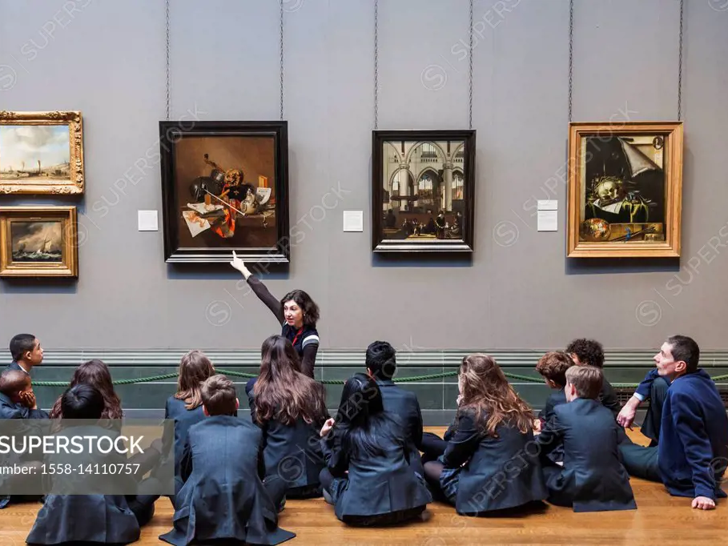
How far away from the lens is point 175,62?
28.5ft

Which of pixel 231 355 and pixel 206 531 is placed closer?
pixel 206 531

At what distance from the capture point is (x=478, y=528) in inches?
218

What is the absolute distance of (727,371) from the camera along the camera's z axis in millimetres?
8963

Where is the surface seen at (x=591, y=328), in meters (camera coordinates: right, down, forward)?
(2.79, 0.68, 8.95)

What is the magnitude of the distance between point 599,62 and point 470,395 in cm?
505

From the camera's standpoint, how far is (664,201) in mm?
8728

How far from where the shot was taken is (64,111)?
8.57 meters

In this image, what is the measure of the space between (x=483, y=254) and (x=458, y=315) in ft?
2.64

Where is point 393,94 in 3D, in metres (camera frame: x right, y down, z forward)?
(0.36, -2.16, 8.74)

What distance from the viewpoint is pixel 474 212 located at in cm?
877

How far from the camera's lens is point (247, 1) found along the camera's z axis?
8.66 m

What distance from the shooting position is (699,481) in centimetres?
594

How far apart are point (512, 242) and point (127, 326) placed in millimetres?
4840

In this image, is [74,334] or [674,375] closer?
[674,375]

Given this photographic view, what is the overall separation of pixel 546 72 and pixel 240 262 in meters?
4.31

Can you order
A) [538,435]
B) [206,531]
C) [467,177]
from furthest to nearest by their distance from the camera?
[467,177], [538,435], [206,531]

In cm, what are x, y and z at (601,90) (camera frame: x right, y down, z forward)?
(285, -220, 876)

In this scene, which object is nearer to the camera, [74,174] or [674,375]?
[674,375]

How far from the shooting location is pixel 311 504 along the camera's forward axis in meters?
6.12

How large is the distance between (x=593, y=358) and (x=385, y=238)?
3015 millimetres

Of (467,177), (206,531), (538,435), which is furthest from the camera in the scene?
(467,177)

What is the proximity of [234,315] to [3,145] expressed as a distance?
342 cm
